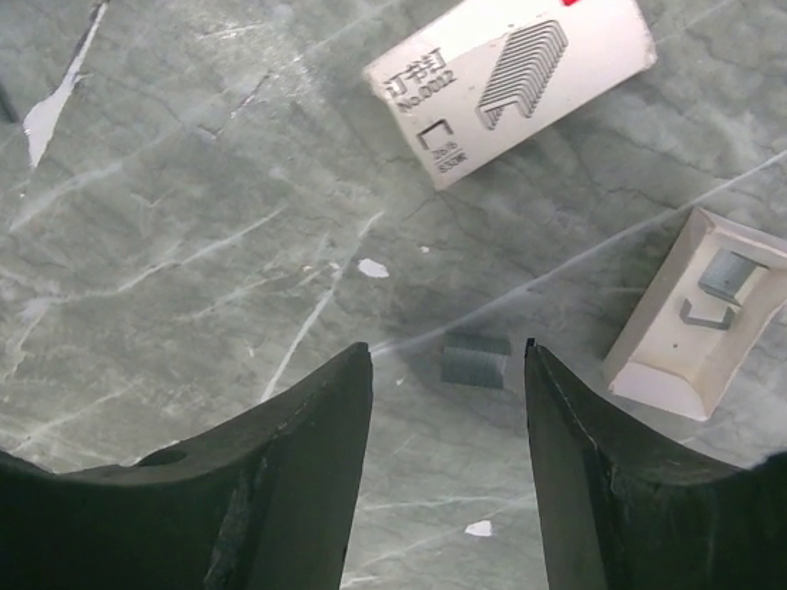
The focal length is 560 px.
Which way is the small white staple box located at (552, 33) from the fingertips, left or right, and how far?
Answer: right by 2.2 cm
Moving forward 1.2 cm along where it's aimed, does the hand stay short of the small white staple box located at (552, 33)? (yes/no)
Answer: yes
